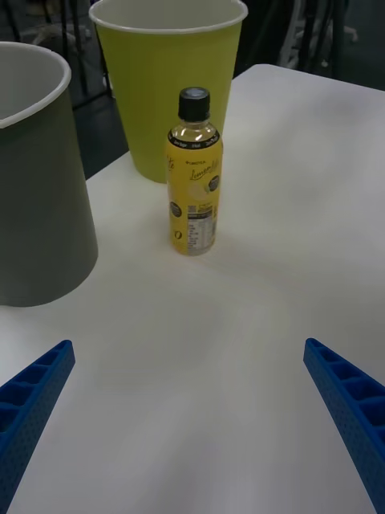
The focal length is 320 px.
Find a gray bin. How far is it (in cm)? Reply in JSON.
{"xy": [37, 177], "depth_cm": 26.6}
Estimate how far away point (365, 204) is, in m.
0.509
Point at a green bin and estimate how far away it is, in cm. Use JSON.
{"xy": [167, 76], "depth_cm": 39.2}
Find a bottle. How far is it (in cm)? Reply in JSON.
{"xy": [193, 173], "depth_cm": 32.9}
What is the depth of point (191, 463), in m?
0.280
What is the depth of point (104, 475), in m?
0.274
